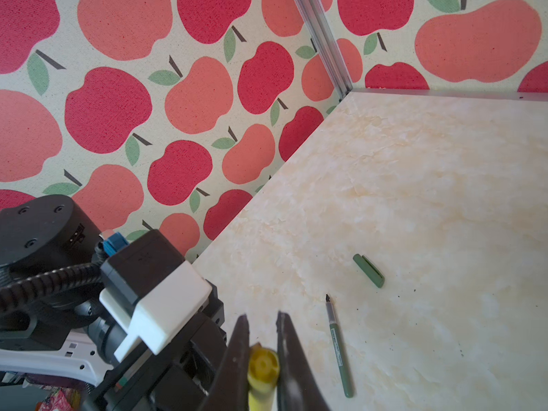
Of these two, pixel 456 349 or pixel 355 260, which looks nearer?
pixel 456 349

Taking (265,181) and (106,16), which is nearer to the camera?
(106,16)

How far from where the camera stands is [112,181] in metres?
0.54

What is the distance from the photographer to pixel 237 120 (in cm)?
62.9

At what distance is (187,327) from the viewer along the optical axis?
16.6cm

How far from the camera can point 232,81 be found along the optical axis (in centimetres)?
58.5

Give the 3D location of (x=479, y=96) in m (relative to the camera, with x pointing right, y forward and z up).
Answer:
(0.382, 0.439, 0.191)

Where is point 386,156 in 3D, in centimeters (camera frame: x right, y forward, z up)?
(23.0, 47.9, 9.6)

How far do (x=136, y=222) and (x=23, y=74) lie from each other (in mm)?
361

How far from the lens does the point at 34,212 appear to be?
15.3 cm

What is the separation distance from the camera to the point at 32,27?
1.251 ft

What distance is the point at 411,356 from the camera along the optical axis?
29.4 cm

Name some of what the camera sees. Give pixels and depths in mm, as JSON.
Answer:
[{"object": "dark green pen", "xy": [339, 352], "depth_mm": 329}]

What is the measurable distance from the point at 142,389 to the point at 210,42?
615mm

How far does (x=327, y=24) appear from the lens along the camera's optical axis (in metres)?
0.61

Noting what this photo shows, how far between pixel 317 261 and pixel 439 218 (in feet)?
0.66

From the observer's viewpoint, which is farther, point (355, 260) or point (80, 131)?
point (80, 131)

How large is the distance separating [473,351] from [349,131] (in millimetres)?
458
